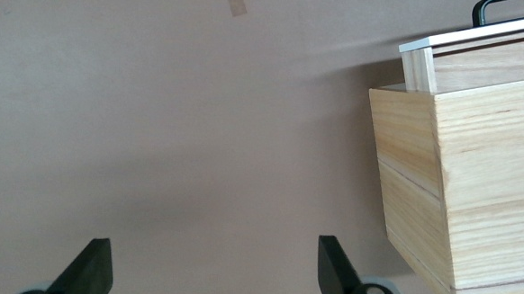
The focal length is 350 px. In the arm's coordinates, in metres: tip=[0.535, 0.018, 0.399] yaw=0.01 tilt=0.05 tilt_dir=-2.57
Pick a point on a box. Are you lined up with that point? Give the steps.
Box: pixel (450, 147)
Where the gripper would land: (243, 121)
Gap right in the image ≈ 0.220 m
Gap up in the image ≈ -0.003 m
Image right, in the arm's axes = (cos(yaw), sin(yaw)) = (cos(0.01), sin(0.01)) = (1.000, 0.010)
Image up, in the arm's axes = (-sin(yaw), cos(yaw)) = (-0.010, 1.000)
Move = gap right * image right + gap up * image up = 0.220 * (1.000, 0.010) + (-0.003) * (-0.010, 1.000) = (0.220, -0.001) m
Target = tip + move = (0.535, 0.018) + (0.220, -0.001) = (0.755, 0.017) m
Distance to move = sqrt(0.220^2 + (-0.001)^2) = 0.220 m
Lined up (within 0.02 m)? 0.220 >= 0.02, so no
